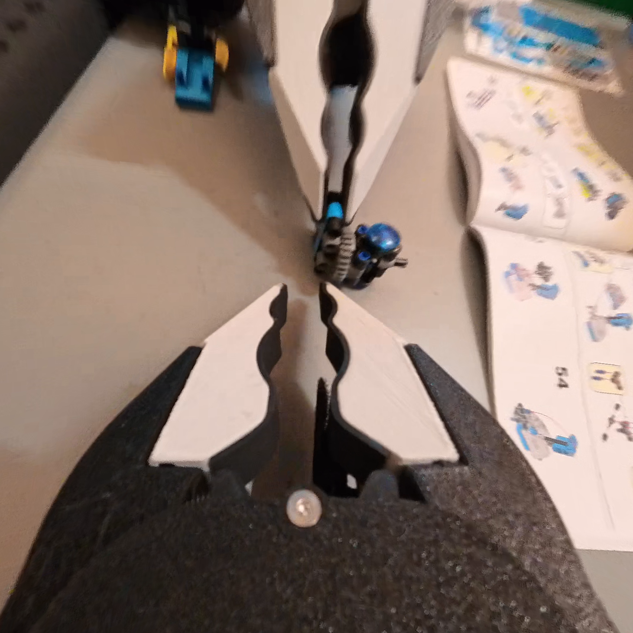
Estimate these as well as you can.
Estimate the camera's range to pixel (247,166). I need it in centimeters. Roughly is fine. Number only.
19
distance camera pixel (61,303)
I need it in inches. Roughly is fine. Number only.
6
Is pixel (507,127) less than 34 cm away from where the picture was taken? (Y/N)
Y.
